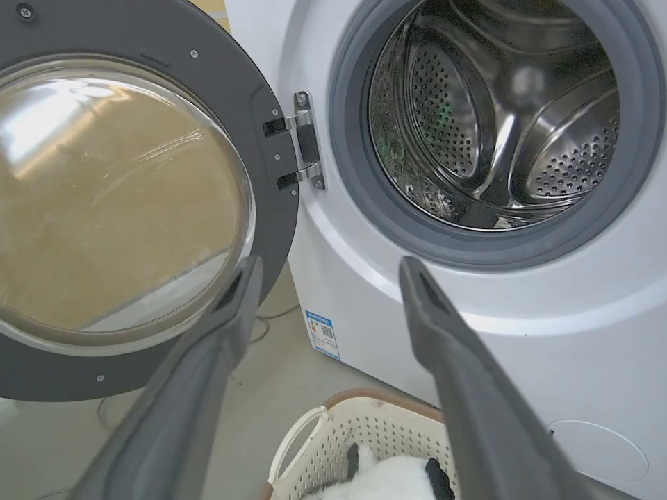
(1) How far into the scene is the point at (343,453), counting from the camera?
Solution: That's 51.4 cm.
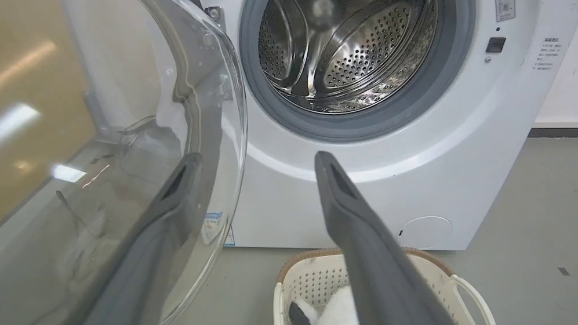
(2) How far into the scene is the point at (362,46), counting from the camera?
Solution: That's 77.1 cm.
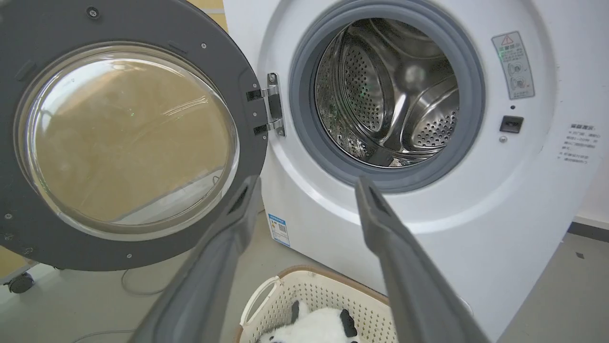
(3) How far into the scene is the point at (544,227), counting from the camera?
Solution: That's 30.6 cm.
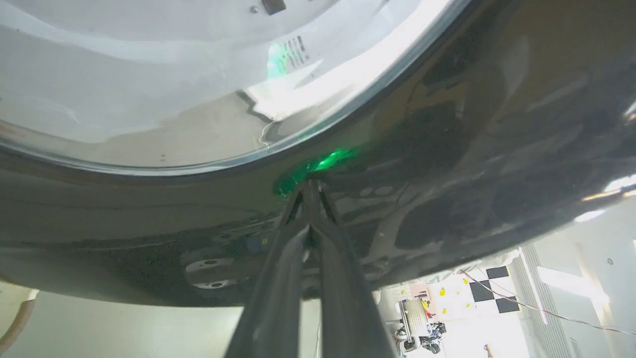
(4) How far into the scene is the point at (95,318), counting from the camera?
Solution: That's 43.1 cm.
